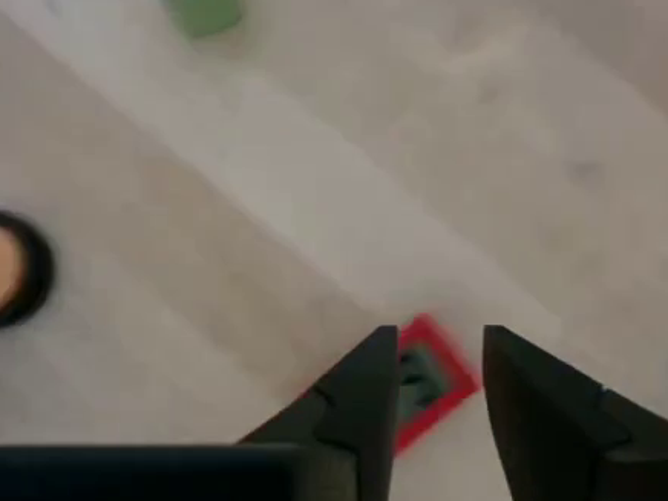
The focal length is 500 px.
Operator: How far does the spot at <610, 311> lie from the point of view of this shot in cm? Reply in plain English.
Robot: I'd say 19 cm.
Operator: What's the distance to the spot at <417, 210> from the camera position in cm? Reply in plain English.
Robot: The depth is 20 cm.
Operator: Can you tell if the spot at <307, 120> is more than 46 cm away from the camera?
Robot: No.
